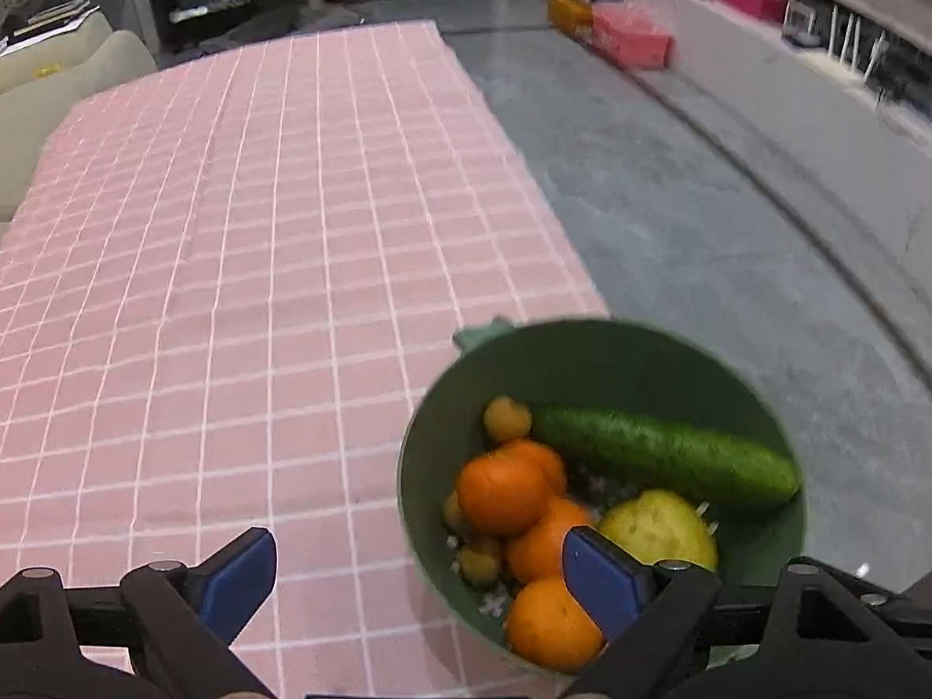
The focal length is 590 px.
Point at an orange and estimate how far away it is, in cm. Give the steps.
Location: (535, 555)
Edge pixels: (515, 576), (584, 510)
Size in pixels = sqrt((584 - 515)^2 + (576 - 510)^2) = 95 px
True size ≈ 4.7 cm
Distance from the camera = focal length * true size / size in pixels = 590 * 4.7 / 95 = 29.2 cm
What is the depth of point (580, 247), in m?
1.095
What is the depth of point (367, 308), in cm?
43.9
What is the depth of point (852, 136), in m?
1.059
